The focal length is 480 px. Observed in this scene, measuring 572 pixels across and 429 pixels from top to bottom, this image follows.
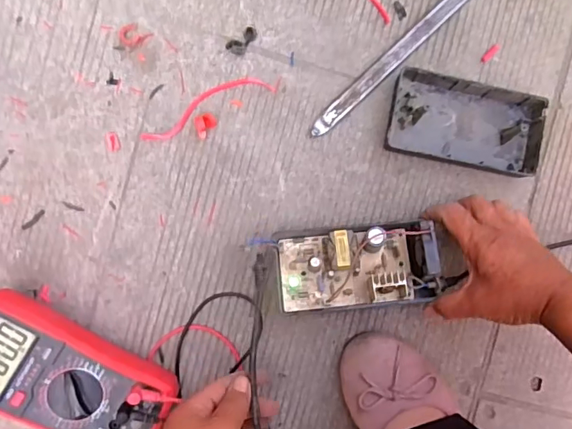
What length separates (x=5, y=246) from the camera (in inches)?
18.73

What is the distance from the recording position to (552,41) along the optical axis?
47.9cm

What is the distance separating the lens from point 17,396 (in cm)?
42.7

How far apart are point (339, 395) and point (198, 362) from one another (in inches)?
5.70

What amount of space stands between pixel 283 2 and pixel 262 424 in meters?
0.394

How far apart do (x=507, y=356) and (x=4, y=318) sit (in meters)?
0.477

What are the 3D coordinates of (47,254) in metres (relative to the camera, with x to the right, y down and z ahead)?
(-0.225, 0.040, 0.477)

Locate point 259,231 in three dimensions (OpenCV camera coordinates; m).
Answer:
(-0.024, 0.018, 0.475)

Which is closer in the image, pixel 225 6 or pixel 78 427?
pixel 78 427

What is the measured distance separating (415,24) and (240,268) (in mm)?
302

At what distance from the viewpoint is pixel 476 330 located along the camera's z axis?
47.5cm

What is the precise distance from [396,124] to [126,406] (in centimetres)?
36.1

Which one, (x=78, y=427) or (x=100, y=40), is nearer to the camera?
(x=78, y=427)

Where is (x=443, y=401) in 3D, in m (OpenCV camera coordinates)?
(0.152, 0.180, 0.436)

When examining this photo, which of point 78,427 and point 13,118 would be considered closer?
point 78,427

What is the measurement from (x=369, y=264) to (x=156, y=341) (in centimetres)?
22.2

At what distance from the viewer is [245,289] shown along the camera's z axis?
0.478m

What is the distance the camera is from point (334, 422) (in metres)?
0.475

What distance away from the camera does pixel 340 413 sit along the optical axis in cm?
47.5

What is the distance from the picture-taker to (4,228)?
0.476m

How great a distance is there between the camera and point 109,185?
0.477m
